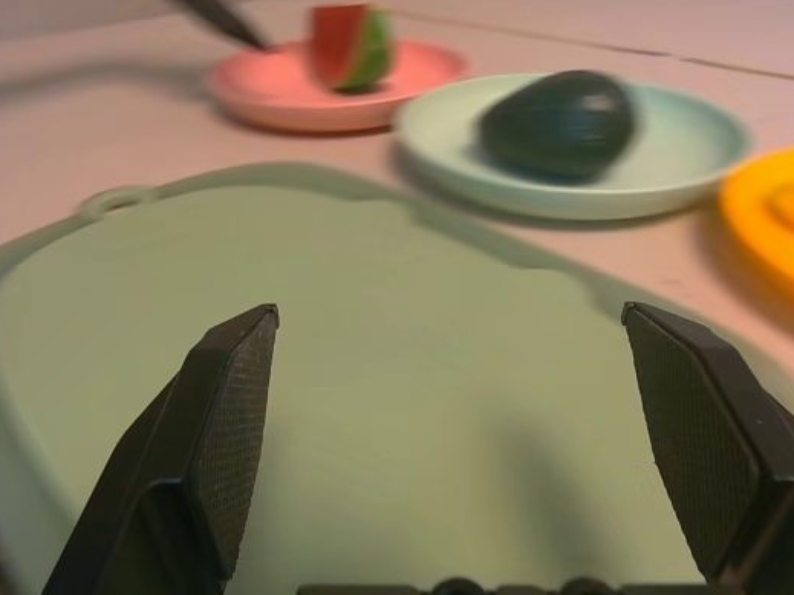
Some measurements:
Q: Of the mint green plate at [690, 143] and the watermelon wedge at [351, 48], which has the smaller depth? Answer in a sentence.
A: The mint green plate at [690, 143] and the watermelon wedge at [351, 48] differ in depth, and the closer of them is the mint green plate.
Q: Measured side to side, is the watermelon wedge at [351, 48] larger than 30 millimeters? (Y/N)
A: Y.
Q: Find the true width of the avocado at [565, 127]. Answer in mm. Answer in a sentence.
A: The avocado at [565, 127] measures 50 millimeters across.
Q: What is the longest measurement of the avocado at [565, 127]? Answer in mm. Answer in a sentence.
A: In real life, the avocado at [565, 127] is about 80 millimeters long.
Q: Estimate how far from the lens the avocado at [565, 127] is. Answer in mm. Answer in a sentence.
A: The avocado at [565, 127] has a depth from the camera of 292 millimeters.
